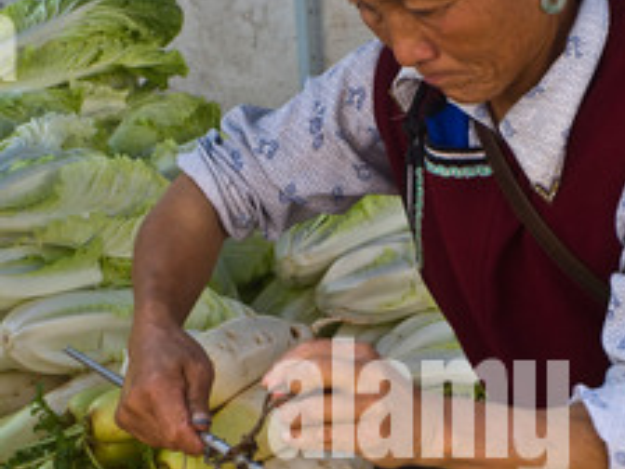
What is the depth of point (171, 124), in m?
3.72
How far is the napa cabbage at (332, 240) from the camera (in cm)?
312.3
